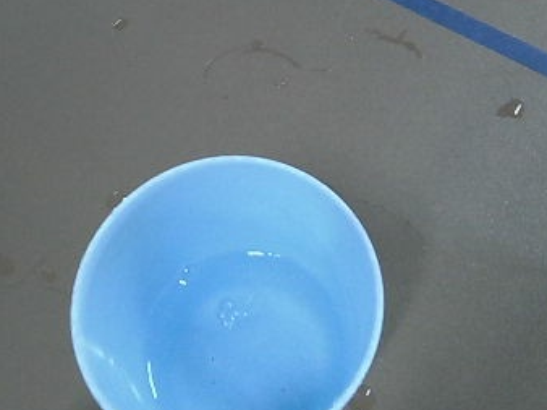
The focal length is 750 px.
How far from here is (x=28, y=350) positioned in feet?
0.87

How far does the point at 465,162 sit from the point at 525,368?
7.9 cm

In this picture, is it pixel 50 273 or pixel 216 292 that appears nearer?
pixel 216 292

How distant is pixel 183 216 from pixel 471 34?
0.534 ft

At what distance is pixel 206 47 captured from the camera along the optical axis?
12.51 inches

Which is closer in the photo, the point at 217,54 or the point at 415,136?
the point at 415,136

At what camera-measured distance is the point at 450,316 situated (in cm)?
26.3

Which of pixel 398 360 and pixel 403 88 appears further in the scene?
pixel 403 88

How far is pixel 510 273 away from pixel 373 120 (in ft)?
0.26

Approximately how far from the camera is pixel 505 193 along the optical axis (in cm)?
28.1

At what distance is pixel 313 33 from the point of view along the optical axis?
317 millimetres

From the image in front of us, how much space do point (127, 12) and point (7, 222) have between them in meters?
0.11

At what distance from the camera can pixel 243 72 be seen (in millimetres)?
311

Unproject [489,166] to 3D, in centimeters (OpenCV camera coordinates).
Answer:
(8.1, -1.5, 28.6)

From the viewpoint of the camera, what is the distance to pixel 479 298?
0.869ft

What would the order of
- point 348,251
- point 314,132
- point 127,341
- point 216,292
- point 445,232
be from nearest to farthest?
point 348,251 < point 127,341 < point 216,292 < point 445,232 < point 314,132

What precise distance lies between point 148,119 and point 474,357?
15.5cm

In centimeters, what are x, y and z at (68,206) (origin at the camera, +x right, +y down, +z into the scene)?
(-8.1, 0.1, 29.0)

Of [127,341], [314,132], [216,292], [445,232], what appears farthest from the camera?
[314,132]

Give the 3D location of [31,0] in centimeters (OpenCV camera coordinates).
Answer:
(-11.1, -9.3, 33.5)

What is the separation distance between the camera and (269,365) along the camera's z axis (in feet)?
0.81

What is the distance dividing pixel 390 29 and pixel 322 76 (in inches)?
1.42

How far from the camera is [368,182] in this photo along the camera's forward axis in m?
0.29
